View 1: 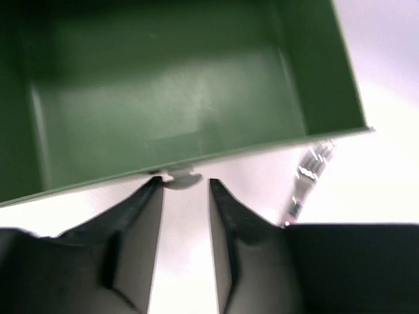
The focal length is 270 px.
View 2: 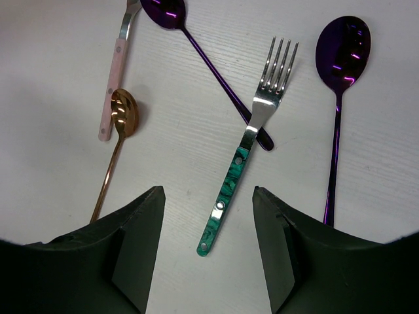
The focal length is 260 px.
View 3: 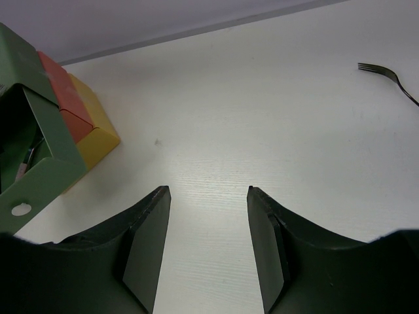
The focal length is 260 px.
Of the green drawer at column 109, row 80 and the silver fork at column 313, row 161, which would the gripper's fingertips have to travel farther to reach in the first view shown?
silver fork
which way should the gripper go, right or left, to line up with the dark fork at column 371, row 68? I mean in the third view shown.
right
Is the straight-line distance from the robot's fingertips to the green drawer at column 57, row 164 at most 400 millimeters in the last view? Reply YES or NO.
YES
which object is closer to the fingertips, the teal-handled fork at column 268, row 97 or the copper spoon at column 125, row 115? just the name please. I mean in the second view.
teal-handled fork
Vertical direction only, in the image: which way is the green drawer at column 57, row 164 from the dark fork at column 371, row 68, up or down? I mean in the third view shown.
down
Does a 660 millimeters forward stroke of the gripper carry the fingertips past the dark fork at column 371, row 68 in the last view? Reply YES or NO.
YES
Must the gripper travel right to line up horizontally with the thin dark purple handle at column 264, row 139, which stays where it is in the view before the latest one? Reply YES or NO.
YES
